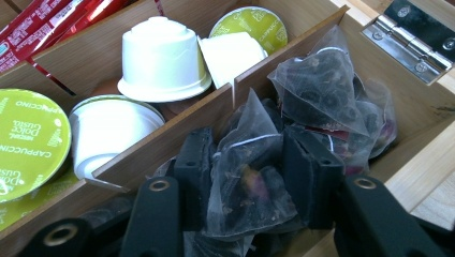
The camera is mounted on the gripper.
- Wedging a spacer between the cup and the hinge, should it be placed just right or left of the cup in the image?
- right
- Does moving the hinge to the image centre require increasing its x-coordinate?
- no
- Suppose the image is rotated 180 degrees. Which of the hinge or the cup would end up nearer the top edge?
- the cup
